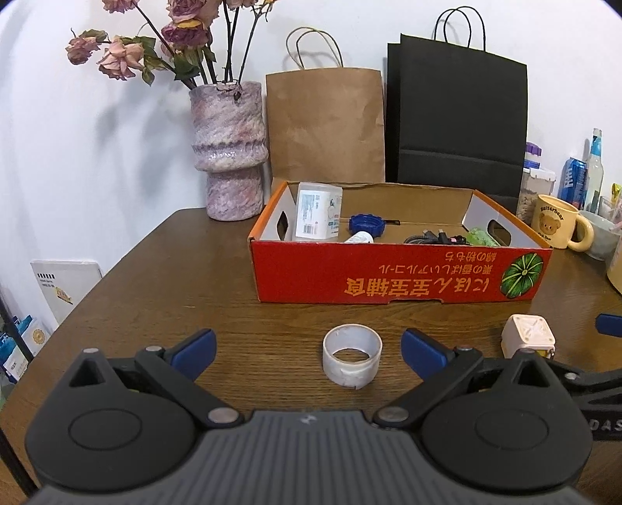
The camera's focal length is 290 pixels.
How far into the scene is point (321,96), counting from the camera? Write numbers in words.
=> Forty-four centimetres
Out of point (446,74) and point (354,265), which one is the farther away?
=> Point (446,74)
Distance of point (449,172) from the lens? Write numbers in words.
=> Forty-three centimetres
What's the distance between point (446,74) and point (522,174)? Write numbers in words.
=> Twenty-four centimetres
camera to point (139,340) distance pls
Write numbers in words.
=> Twenty-four centimetres
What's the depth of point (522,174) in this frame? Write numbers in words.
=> Forty-two centimetres
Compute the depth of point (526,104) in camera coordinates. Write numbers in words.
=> Thirty-five centimetres
